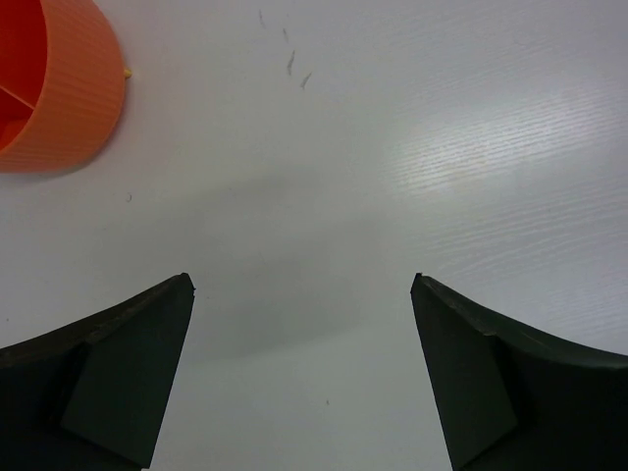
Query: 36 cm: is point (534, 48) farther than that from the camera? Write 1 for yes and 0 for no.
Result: 0
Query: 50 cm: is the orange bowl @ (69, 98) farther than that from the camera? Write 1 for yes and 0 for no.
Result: 0
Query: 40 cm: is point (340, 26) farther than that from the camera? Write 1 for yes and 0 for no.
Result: 0
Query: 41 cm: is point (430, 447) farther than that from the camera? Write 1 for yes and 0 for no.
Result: 0
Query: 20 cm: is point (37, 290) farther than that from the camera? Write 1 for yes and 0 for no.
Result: 1
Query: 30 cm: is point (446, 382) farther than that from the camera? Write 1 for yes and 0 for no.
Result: 0
